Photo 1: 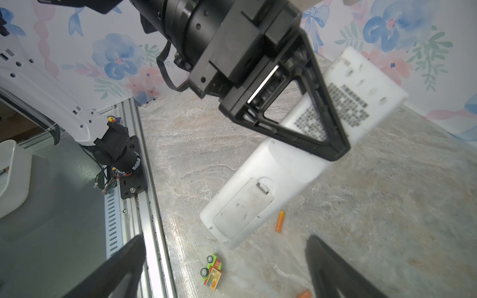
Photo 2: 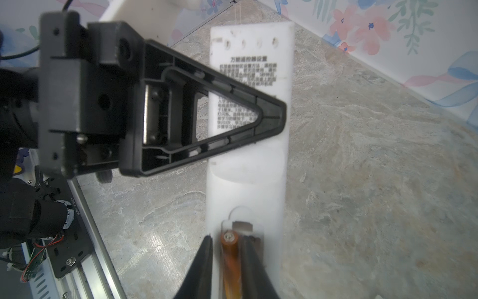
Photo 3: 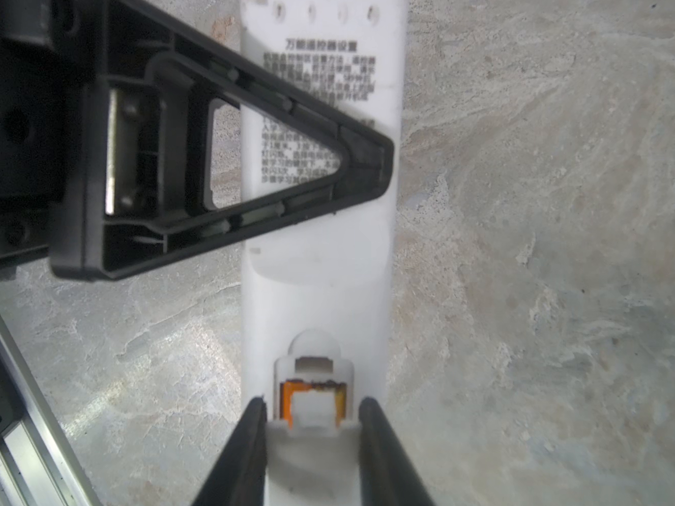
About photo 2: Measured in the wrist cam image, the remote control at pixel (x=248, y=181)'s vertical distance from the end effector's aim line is 0.03 m up.
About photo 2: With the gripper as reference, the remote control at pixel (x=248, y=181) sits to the right.
